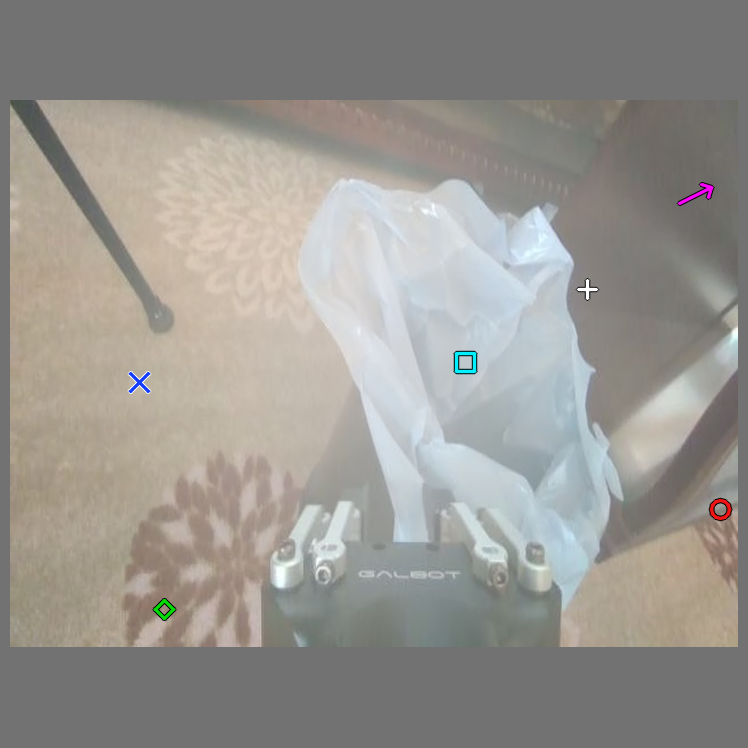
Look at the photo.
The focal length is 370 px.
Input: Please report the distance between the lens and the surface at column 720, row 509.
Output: 74.4 centimeters
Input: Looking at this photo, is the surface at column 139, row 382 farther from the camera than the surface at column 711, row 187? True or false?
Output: False
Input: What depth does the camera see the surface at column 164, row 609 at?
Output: 37.3 centimeters
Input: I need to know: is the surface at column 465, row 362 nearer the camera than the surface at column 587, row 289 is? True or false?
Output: True
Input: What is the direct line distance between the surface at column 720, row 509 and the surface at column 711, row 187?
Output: 50.1 centimeters
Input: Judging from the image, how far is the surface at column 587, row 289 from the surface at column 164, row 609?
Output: 94.0 centimeters
